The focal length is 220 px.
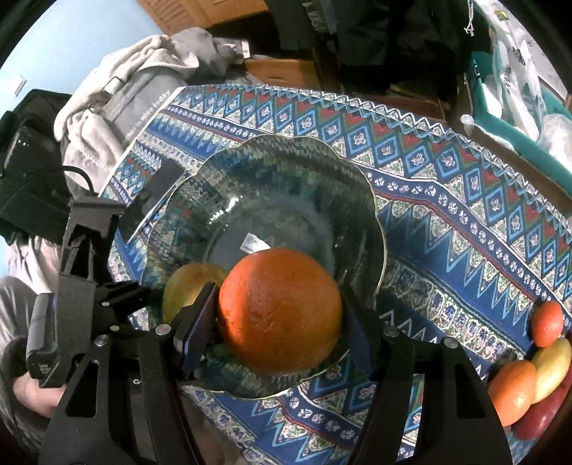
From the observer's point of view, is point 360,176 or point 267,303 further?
point 360,176

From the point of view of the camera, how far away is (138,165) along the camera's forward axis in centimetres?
37.7

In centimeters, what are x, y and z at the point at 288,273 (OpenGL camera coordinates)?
(0.5, -1.8, -9.0)

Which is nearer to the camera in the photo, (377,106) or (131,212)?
(377,106)

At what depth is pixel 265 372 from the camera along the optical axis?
0.291 feet

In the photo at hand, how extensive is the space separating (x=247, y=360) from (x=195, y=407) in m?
0.167

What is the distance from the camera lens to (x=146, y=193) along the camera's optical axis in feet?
1.090

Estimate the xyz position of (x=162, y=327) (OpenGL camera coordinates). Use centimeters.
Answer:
(-4.6, -3.8, -7.3)

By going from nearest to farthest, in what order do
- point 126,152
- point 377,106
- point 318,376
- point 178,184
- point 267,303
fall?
point 267,303 → point 318,376 → point 377,106 → point 178,184 → point 126,152

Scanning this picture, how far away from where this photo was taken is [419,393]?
116 millimetres

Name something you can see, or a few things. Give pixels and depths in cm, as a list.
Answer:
- tablecloth (465, 222): 14.1 cm

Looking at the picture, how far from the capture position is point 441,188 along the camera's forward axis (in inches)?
5.86

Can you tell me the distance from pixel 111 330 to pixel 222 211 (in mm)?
186

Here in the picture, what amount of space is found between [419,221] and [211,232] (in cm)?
22.5

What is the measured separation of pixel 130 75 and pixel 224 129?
13.06 inches

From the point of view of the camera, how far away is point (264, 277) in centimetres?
9.0

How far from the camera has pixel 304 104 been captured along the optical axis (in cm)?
25.8

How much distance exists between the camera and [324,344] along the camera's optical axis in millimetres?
86
